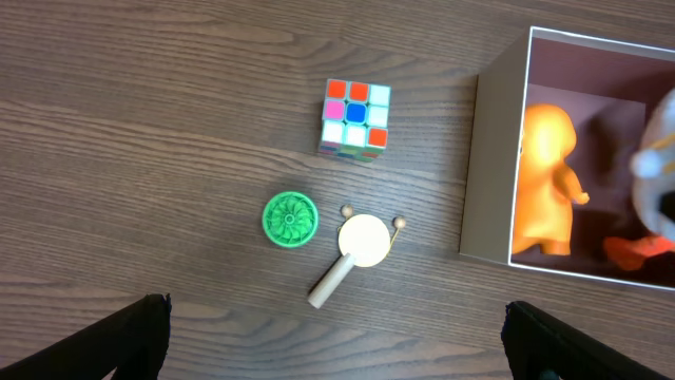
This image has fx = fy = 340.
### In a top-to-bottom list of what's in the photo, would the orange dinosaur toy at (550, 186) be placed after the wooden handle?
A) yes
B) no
B

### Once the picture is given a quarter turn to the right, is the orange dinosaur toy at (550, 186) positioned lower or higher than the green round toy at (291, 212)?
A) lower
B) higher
A

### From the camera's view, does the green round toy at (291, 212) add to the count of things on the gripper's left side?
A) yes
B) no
A

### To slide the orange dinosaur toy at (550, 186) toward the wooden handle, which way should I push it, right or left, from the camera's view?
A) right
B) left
B

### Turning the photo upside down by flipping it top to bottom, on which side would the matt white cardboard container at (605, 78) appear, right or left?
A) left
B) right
B

